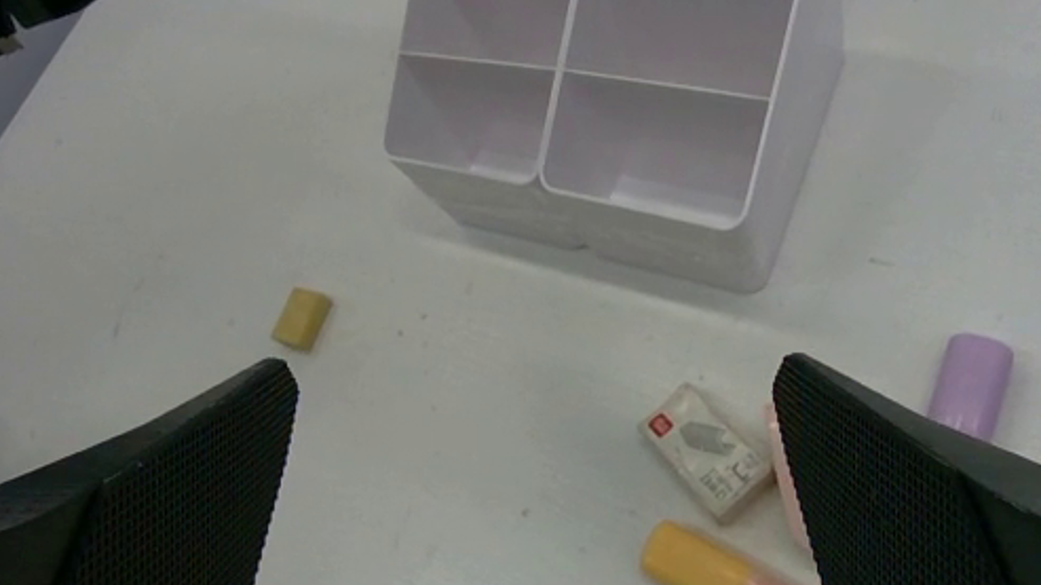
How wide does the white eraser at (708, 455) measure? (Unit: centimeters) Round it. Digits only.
3
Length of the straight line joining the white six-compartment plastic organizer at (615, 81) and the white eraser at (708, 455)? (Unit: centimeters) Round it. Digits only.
16
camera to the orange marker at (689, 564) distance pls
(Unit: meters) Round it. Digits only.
0.33
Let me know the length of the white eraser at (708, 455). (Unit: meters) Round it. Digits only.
0.05
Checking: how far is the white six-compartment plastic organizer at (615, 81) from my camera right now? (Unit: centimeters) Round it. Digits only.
35
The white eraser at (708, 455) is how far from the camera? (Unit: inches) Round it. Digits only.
13
